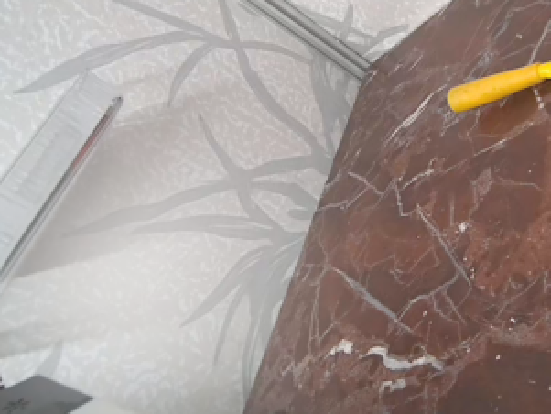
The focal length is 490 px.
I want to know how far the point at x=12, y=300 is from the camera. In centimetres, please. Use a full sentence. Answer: The camera's distance to the point at x=12, y=300 comes out to 70.1 centimetres.
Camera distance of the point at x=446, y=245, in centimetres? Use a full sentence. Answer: From the viewpoint of this photo, the point at x=446, y=245 is 43.8 centimetres away.
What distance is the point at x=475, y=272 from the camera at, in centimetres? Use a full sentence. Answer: Relative to the camera, the point at x=475, y=272 sits at a depth of 38.9 centimetres.
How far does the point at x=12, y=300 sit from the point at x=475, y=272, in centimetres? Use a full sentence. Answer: The segment joining the point at x=475, y=272 and the point at x=12, y=300 has a length of 58.0 centimetres.
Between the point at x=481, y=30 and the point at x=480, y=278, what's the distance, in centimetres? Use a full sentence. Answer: The estimated distance from the point at x=480, y=278 to the point at x=481, y=30 is 31.2 centimetres.
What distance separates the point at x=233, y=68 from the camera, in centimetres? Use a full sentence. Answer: The distance between the lens and the point at x=233, y=68 is 84.9 centimetres.
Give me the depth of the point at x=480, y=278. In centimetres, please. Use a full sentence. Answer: Looking through the camera, the point at x=480, y=278 is about 38.1 centimetres away.
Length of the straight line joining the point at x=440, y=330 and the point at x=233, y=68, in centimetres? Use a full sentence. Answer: The direct distance between the point at x=440, y=330 and the point at x=233, y=68 works out to 58.6 centimetres.
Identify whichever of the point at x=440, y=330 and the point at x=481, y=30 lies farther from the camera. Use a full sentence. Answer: Looking at the point at x=440, y=330 and the point at x=481, y=30, the one further back is the point at x=481, y=30.
